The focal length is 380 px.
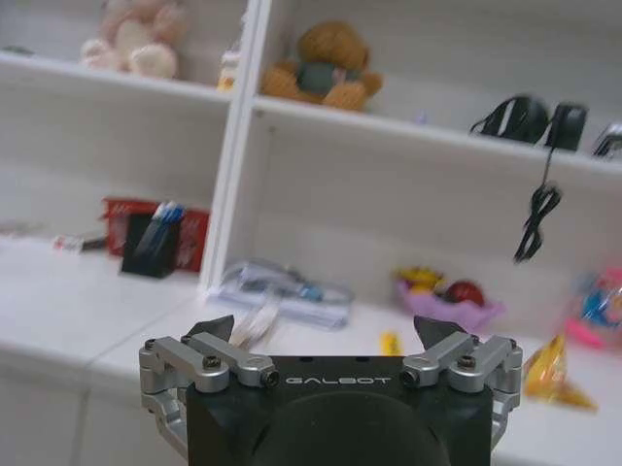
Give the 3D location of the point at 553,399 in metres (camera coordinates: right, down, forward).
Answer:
(0.322, 0.213, 0.490)

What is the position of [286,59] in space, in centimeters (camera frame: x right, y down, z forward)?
(-4.4, -39.5, 84.6)

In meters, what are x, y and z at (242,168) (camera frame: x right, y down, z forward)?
(-0.112, -0.121, 0.675)

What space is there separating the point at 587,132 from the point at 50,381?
1057 millimetres

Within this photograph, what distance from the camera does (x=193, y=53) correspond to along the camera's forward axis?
2.917ft

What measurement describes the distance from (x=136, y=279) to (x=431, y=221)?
0.631m

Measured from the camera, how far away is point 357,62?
31.48 inches

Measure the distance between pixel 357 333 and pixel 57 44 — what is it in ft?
3.184

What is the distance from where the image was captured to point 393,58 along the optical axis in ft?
2.801

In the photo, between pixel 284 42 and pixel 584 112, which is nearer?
pixel 584 112

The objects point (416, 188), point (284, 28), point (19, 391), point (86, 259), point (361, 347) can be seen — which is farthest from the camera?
point (416, 188)

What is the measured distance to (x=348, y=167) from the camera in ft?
2.885

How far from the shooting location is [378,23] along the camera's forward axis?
0.849 m

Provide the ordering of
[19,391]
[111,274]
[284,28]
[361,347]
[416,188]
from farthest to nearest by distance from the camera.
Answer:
[416,188] > [284,28] > [111,274] > [361,347] > [19,391]

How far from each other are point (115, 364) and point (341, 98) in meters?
0.541

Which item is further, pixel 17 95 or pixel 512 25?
pixel 17 95

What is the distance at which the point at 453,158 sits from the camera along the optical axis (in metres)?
0.776

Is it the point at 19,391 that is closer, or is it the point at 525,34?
the point at 19,391

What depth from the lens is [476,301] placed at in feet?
2.501

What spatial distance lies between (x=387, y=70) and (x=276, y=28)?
0.931ft

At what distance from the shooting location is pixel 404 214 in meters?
0.878

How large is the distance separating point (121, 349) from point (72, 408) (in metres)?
0.063

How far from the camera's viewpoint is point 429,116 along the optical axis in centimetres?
85.9
